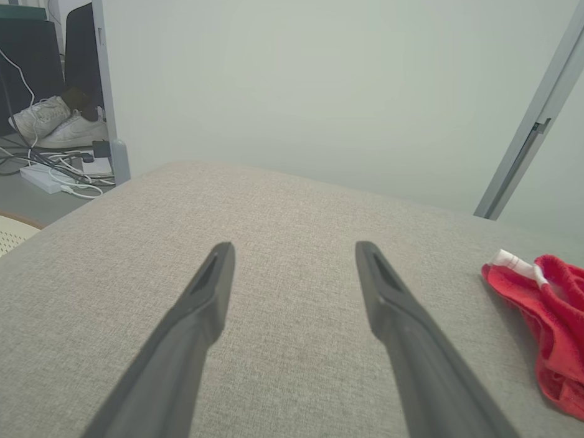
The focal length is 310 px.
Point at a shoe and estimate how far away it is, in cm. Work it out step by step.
Position in the image: (40, 118)
Opposite edges: (19, 131), (66, 106)
Span in the image = sqrt((66 - 19)^2 + (131 - 106)^2) = 53 px
Physical span ≈ 21.9 cm
Depth = focal length * physical span / span in the image = 310 * 21.9 / 53 = 128.1 cm
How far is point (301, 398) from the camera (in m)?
0.186
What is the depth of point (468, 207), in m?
0.763
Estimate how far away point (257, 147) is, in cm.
79.1
